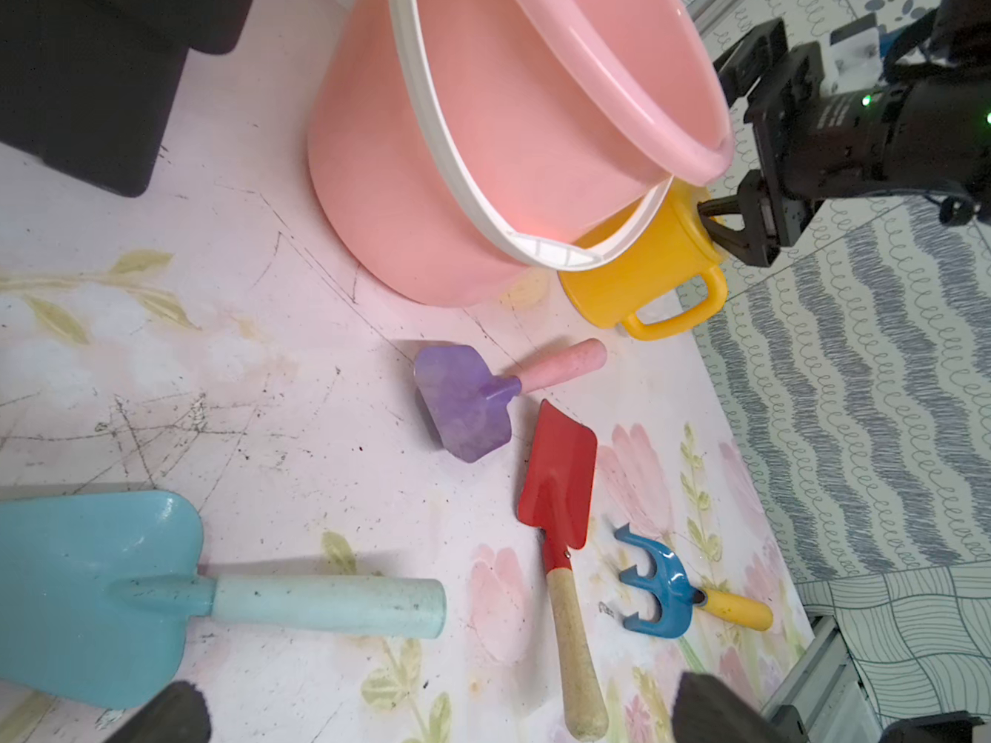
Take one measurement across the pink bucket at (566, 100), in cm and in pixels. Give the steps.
Real span ≈ 22.4 cm
Opposite edges: (308, 148), (732, 148)
Span in pixels = 732 - 308 = 424 px
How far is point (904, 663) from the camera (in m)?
0.56
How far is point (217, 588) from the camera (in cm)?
19.8
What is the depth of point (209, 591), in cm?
19.7
